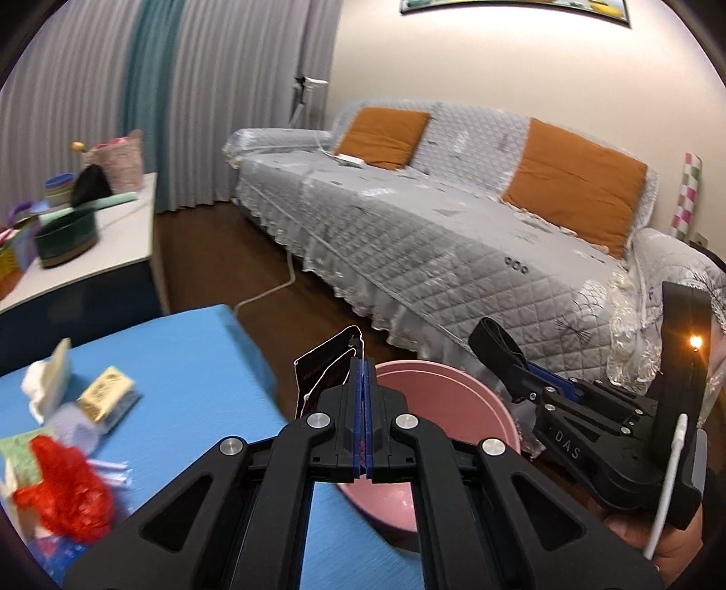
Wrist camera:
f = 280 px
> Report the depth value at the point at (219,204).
1.918m
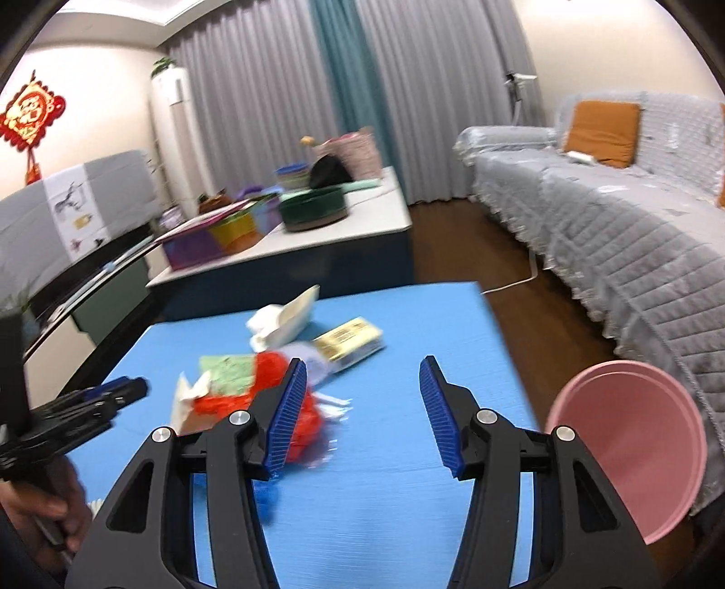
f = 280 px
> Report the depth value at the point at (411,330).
0.355m
